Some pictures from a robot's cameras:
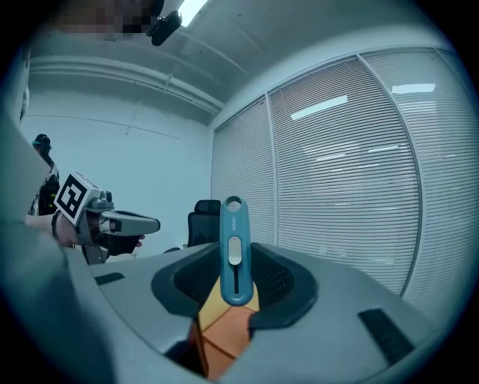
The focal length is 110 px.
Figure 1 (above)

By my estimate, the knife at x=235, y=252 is 3.6in from the camera.
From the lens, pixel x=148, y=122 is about 52.7in away.
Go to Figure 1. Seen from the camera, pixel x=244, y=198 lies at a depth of 49.1in.
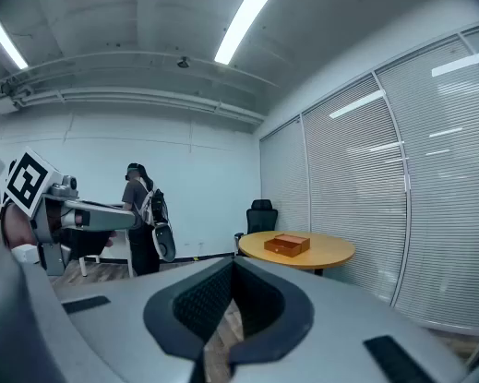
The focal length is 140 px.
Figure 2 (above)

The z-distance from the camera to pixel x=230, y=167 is 109.4in.
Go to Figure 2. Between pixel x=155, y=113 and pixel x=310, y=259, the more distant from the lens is pixel x=155, y=113.
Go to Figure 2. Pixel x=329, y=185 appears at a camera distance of 58.2in.
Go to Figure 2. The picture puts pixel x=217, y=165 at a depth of 105.3in.
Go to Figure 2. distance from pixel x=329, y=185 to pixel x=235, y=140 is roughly 81.2in
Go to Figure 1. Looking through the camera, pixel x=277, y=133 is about 39.2in away.
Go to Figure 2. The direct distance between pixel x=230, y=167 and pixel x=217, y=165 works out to 10.6in.
